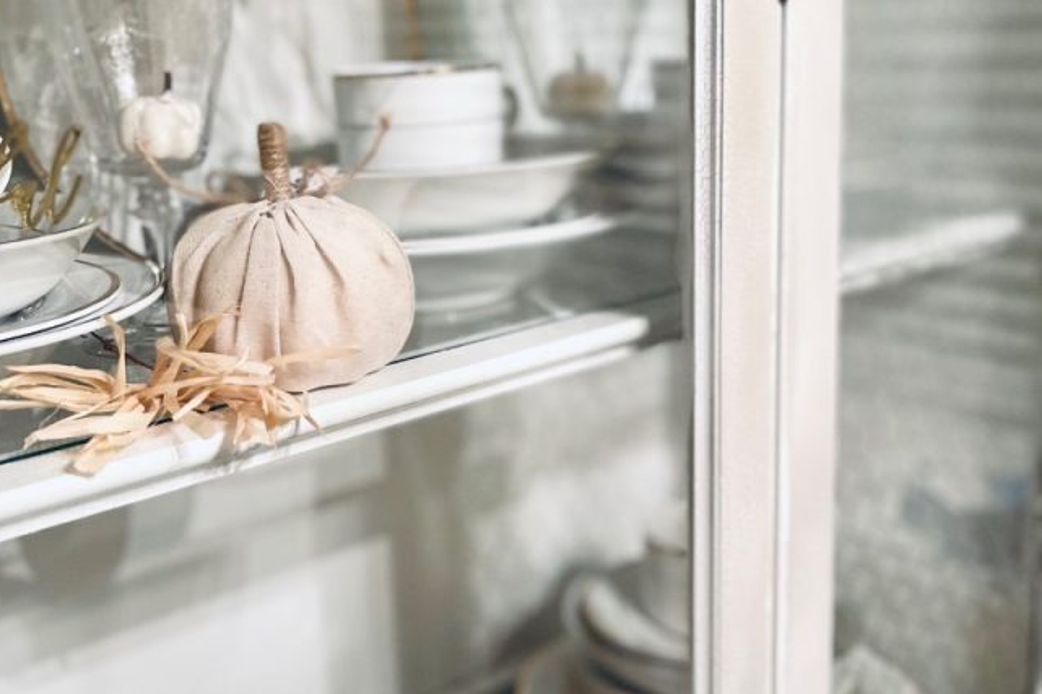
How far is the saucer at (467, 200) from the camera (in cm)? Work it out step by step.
Edge pixels: (341, 190), (594, 161)
Real size ≈ 16.4 cm
Size in pixels = √((594 - 341)² + (190 - 161)²) = 255 px
Focal length ≈ 1270 px
Distance = focal length × real size / size in pixels = 1270 × 16.4 / 255 = 81.7 cm
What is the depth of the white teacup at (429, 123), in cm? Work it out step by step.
Edge pixels: (335, 117), (505, 117)
Real size ≈ 11.1 cm
Size in pixels = 505 - 335 = 170 px
Distance = focal length × real size / size in pixels = 1270 × 11.1 / 170 = 82.9 cm
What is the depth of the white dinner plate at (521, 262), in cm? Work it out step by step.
Edge pixels: (407, 257), (617, 225)
Real size ≈ 13.5 cm
Size in pixels = √((617 - 407)² + (257 - 225)²) = 212 px
Distance = focal length × real size / size in pixels = 1270 × 13.5 / 212 = 80.9 cm
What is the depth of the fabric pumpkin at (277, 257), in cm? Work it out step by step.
Edge pixels: (197, 218), (396, 359)
Real size ≈ 11.8 cm
Size in pixels = √((396 - 197)² + (359 - 218)²) = 244 px
Distance = focal length × real size / size in pixels = 1270 × 11.8 / 244 = 61.4 cm
